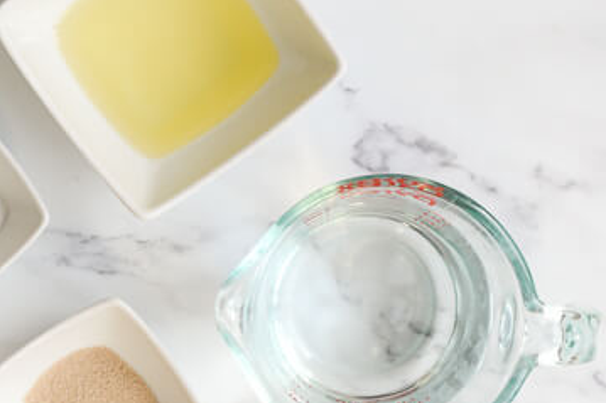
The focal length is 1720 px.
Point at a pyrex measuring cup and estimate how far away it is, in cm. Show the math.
Location: (390, 321)
Edge pixels: (218, 307), (593, 334)
Size in the image = √((593 − 218)² + (334 − 307)²) = 376 px
Real size ≈ 17.1 cm
Distance = focal length × real size ÷ size in the image = 1720 × 17.1 ÷ 376 = 78.2 cm
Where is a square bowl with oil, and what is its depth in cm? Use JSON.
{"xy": [166, 42], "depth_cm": 78.2}
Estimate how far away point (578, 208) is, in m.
0.81
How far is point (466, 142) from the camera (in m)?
0.80
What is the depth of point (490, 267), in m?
0.77
